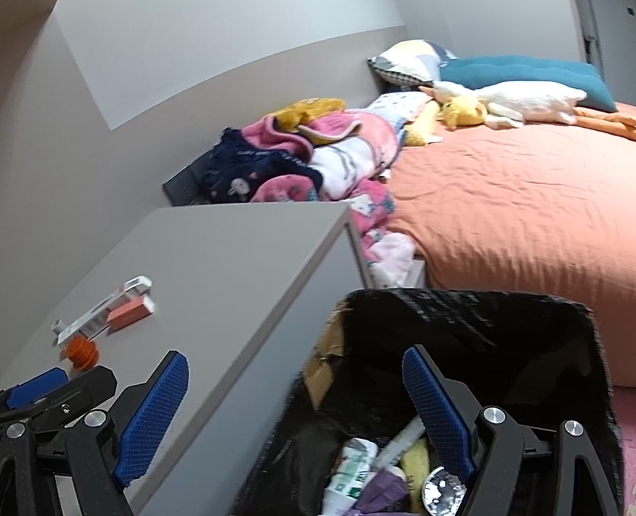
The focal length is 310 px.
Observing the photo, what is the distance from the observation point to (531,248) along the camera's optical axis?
1.970ft

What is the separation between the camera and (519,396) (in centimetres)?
35.8

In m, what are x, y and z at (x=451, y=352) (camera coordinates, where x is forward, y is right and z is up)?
(0.359, 0.171, -0.118)

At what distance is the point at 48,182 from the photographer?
42.6 centimetres

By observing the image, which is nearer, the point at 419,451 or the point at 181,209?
the point at 419,451

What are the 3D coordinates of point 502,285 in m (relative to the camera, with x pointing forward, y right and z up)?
(0.638, 0.432, -0.060)

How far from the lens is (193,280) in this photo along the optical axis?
14.17 inches

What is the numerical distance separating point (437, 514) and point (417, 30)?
9.651 feet

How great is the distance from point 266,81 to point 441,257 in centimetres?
75.3

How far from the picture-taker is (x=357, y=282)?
43.1 cm

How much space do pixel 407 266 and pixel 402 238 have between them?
0.240 ft

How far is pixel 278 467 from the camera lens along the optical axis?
264mm

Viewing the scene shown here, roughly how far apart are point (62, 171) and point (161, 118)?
27.1 centimetres

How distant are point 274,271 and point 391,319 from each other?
161 mm

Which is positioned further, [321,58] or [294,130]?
[321,58]

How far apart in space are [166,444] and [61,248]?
511 millimetres

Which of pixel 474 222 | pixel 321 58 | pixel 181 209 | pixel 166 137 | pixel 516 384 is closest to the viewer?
pixel 516 384

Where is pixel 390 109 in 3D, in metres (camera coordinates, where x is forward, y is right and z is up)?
(1.253, 0.330, 0.658)

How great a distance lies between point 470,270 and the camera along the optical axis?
673mm

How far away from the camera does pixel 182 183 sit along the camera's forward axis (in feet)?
2.282

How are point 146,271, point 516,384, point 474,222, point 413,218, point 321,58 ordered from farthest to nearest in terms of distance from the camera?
1. point 321,58
2. point 413,218
3. point 474,222
4. point 146,271
5. point 516,384

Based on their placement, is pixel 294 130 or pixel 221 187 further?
pixel 294 130

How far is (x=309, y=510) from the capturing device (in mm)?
299
